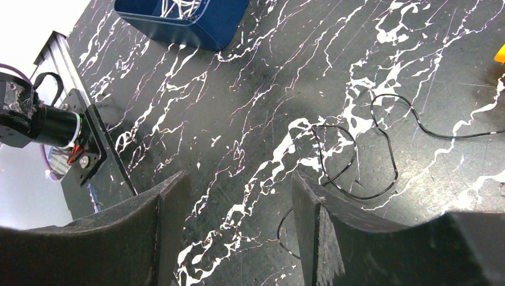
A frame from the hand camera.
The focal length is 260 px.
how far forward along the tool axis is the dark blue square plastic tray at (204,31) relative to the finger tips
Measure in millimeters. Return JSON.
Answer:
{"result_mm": 201}
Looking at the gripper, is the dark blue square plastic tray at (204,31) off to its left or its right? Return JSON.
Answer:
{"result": "left"}
